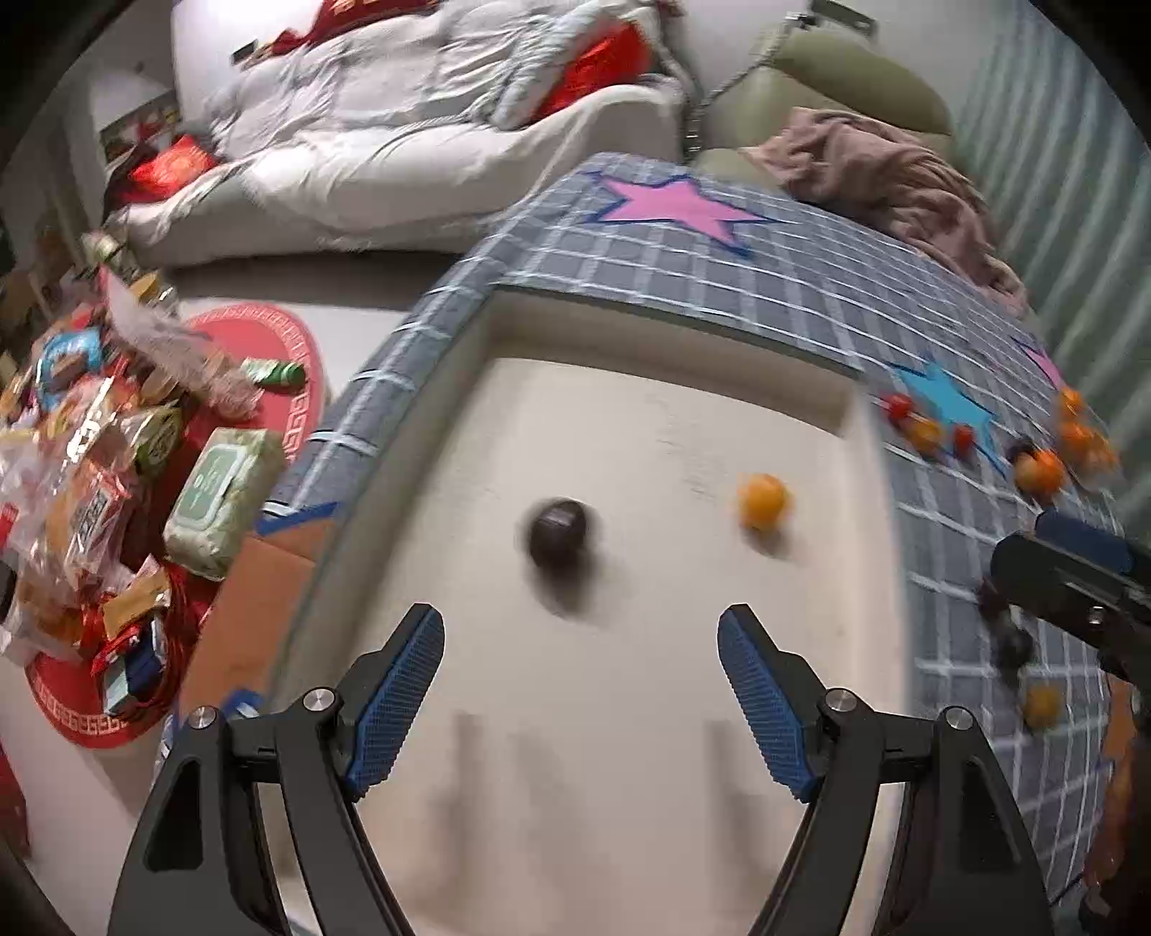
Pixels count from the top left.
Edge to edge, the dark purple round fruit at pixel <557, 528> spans 2.0 centimetres.
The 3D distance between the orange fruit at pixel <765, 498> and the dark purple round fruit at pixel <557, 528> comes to 8.3 centimetres.
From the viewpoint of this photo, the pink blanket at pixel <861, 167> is 58.6 centimetres away.
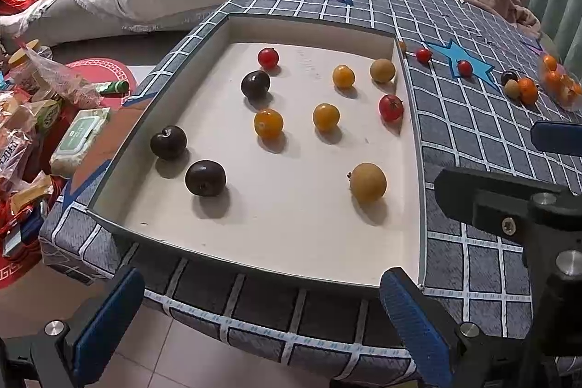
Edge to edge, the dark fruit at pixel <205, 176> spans 2.7 centimetres.
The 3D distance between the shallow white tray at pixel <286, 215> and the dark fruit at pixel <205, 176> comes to 6.0 centimetres.
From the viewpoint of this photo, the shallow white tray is 18.9 centimetres away.
